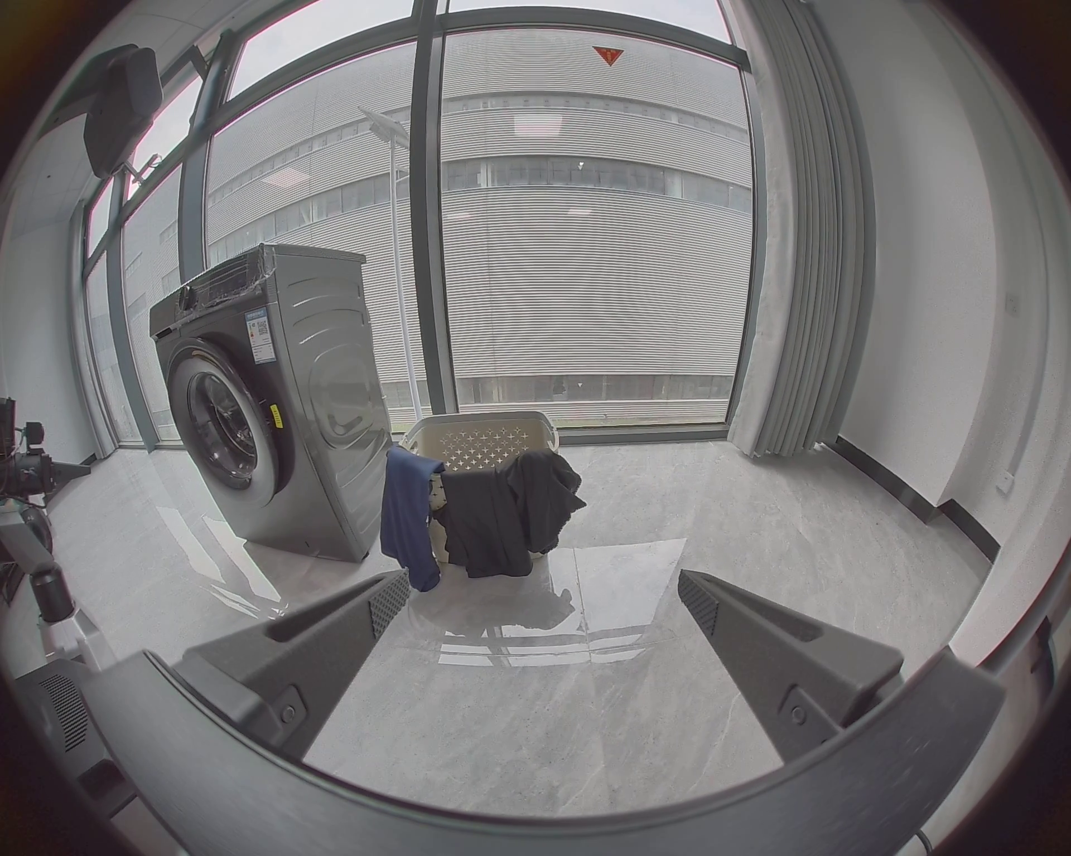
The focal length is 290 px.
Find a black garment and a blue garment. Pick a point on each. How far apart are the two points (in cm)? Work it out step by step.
Black garment: at (503, 512), depth ≈ 61.4 cm
Blue garment: at (403, 530), depth ≈ 57.6 cm
Gap in the image plane ≈ 22.1 cm
Depth gap = 61.4 − 57.6 = 3.8 cm
Straight-line distance = √(gap in the image plane² + depth gap²) = √(22.1² + 3.8²) = 22.4 cm
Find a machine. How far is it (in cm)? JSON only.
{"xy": [269, 382], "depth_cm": 46.8}
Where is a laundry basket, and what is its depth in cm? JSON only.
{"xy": [466, 441], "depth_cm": 84.2}
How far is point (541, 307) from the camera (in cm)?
117.5
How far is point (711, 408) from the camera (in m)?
1.406
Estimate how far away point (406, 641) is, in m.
0.531
